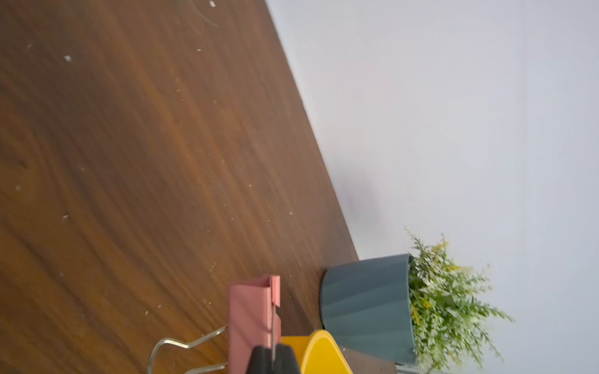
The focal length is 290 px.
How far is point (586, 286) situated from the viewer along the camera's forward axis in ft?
1.837

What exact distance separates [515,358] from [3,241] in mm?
925

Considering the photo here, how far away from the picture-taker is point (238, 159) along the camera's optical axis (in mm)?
297

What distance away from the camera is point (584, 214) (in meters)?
0.494

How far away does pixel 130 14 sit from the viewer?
7.87 inches

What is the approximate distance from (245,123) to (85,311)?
0.723ft

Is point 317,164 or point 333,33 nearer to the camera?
point 333,33

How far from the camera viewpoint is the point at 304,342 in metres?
0.244

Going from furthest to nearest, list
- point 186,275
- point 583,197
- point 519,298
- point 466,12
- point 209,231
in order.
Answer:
1. point 519,298
2. point 583,197
3. point 466,12
4. point 209,231
5. point 186,275

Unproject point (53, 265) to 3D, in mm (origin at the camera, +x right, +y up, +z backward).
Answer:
(-128, -38, -137)

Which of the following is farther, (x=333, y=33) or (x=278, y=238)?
(x=333, y=33)

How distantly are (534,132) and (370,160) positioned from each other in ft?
0.742

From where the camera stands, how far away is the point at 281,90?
0.407 metres

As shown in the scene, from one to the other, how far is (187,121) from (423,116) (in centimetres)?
37.6

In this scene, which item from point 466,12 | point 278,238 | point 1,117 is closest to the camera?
point 1,117

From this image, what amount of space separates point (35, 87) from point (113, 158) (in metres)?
0.052

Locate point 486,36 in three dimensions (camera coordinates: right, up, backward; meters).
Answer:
(0.236, 0.181, -0.397)

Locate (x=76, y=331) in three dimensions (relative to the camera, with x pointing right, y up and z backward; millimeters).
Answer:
(-120, -73, -143)

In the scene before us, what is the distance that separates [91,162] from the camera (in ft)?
0.529

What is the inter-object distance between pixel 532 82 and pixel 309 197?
32.7cm

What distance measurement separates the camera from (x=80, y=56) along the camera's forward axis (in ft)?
0.536

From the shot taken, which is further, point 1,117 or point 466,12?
point 466,12

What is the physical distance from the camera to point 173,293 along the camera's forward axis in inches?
7.99
